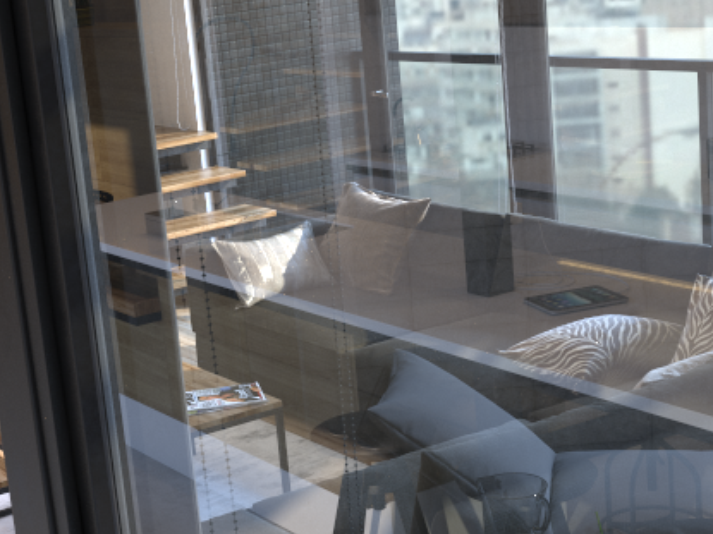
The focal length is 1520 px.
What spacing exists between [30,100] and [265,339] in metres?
0.36

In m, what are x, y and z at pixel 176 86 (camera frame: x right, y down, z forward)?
(-0.13, -0.13, 1.13)

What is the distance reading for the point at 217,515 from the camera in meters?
1.21

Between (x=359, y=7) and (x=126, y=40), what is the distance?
1.03ft

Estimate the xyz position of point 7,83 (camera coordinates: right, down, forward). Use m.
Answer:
(-0.30, -0.16, 1.30)

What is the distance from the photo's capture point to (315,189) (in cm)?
100

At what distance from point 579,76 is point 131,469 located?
0.69 m

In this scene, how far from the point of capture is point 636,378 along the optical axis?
793 millimetres

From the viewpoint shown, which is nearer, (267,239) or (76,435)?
(267,239)

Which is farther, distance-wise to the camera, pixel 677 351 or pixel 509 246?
pixel 509 246

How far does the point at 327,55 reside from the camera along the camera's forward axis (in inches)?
37.7

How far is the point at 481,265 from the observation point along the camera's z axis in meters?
0.87

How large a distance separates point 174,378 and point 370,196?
0.34 metres

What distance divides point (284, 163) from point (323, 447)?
0.20 m

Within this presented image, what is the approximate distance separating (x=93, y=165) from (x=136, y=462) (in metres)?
0.26

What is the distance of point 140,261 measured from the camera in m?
1.24

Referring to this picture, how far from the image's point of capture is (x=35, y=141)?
132cm

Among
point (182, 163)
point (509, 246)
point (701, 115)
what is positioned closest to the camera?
point (701, 115)

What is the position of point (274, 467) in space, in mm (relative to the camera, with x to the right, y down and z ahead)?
(-61, 148, 1121)

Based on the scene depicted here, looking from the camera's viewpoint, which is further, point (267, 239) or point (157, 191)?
point (157, 191)

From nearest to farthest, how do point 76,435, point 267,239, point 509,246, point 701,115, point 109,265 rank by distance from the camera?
point 701,115 < point 509,246 < point 267,239 < point 109,265 < point 76,435

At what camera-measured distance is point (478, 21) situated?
0.83m

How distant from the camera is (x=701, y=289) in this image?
745 millimetres
